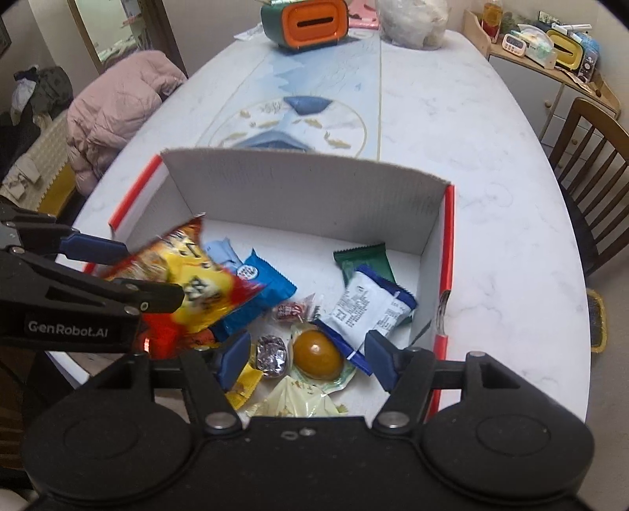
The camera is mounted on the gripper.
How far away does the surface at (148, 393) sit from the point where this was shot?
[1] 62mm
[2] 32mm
[1] 62mm
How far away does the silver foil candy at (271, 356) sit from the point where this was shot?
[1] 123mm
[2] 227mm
[2] 227mm
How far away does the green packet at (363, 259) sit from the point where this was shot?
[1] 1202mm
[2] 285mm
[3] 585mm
[2] 285mm
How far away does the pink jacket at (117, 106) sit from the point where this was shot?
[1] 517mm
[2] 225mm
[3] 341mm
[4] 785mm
[4] 785mm
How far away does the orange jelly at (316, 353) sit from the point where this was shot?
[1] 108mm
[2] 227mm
[2] 227mm
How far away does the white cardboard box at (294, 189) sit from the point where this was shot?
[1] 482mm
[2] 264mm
[2] 264mm
